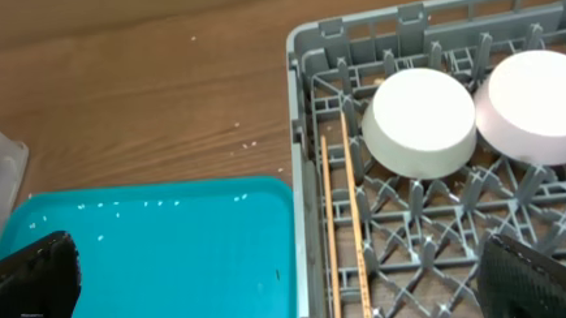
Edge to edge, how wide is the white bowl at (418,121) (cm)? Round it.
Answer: Approximately 11 centimeters.
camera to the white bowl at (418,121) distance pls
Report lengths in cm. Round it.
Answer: Its depth is about 41 centimeters.
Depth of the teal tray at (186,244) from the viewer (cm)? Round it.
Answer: The teal tray at (186,244) sits about 50 centimeters away.
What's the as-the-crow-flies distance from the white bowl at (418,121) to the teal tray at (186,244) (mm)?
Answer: 303 millimeters or so.
